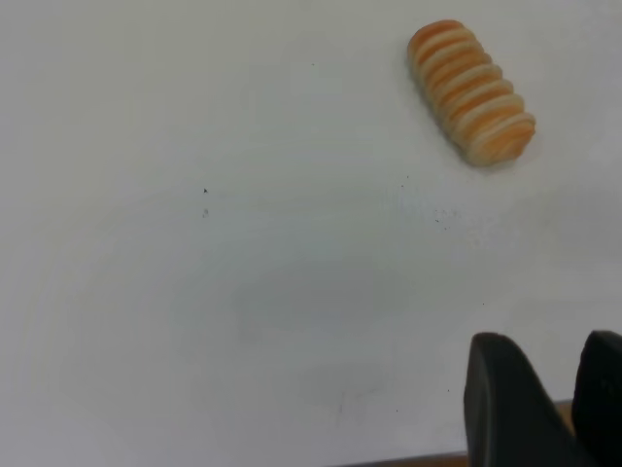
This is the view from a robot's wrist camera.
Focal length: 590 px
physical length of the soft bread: 14.3 cm
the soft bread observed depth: 48.5 cm
